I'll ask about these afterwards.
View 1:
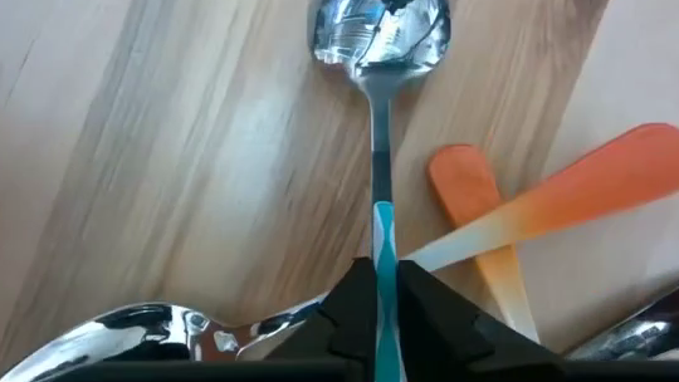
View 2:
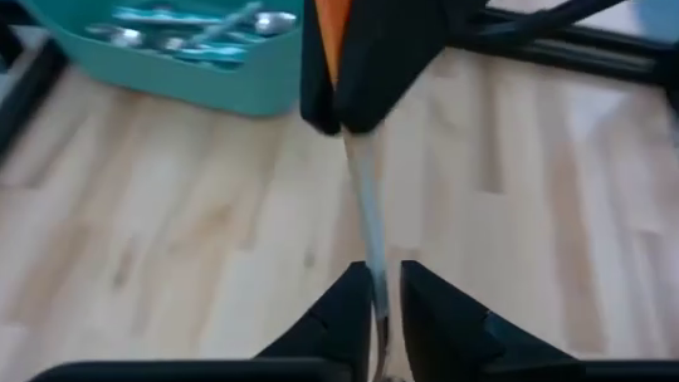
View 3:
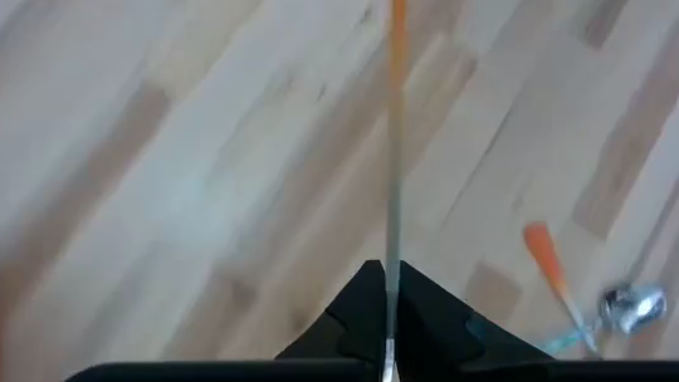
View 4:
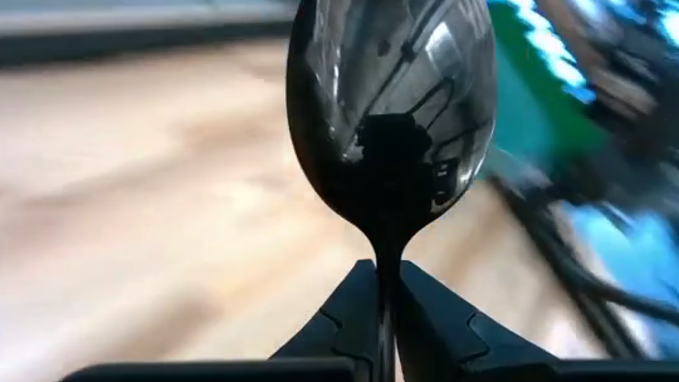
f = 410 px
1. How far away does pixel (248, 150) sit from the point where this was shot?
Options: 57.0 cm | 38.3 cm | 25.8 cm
38.3 cm
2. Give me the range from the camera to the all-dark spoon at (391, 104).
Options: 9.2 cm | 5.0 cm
9.2 cm
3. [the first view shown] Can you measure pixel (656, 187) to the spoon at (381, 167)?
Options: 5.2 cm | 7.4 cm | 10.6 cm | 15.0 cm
7.4 cm
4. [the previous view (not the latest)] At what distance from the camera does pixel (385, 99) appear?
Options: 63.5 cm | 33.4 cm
33.4 cm
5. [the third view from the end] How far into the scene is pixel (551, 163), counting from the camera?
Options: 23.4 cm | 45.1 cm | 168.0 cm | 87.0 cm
45.1 cm
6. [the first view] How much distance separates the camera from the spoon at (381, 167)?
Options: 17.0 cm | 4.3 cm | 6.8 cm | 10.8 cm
10.8 cm
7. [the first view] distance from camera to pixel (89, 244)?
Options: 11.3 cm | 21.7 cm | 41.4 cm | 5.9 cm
11.3 cm
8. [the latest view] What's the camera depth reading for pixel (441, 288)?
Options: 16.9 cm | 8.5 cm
8.5 cm
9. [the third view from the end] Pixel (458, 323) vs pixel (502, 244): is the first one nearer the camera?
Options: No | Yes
Yes
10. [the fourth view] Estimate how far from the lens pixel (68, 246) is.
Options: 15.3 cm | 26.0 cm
26.0 cm
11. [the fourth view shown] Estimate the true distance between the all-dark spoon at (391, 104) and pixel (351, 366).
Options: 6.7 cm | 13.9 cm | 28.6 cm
6.7 cm
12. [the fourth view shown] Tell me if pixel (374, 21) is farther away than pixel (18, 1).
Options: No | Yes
No
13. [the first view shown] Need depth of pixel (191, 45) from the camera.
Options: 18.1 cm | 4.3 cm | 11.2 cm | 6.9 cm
11.2 cm
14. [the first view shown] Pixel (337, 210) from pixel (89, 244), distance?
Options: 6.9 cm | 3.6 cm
6.9 cm
